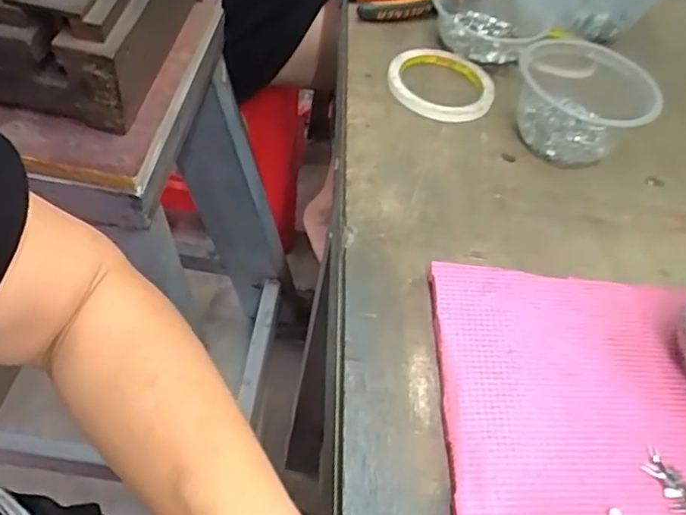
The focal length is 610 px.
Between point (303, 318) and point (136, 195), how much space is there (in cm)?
80.3

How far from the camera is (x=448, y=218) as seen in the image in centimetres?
45.0

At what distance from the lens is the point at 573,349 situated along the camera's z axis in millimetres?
383

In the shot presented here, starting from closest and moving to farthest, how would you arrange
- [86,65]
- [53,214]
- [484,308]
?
[53,214] → [484,308] → [86,65]

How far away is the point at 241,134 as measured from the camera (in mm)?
805

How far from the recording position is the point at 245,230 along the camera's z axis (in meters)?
0.940

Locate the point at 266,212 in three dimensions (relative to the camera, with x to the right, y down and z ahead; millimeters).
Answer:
(-115, -67, 908)

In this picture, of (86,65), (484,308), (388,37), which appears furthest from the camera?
(388,37)

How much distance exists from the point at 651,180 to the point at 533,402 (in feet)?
0.883

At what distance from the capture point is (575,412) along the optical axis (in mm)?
356

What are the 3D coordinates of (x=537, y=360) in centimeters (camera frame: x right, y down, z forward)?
(11.9, 6.3, 37.4)

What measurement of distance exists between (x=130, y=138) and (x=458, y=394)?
1.122ft

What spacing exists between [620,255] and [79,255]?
1.214 feet

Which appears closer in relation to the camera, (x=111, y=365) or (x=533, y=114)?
(x=111, y=365)

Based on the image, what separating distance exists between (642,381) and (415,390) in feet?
0.471

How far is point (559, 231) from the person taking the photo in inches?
18.06

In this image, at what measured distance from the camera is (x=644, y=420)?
36.0 centimetres

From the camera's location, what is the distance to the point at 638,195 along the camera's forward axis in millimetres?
504

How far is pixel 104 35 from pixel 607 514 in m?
0.464

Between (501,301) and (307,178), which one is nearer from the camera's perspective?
(501,301)

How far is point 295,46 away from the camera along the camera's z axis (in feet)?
2.928

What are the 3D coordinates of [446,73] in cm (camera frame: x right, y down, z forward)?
(9.8, -17.5, 57.5)
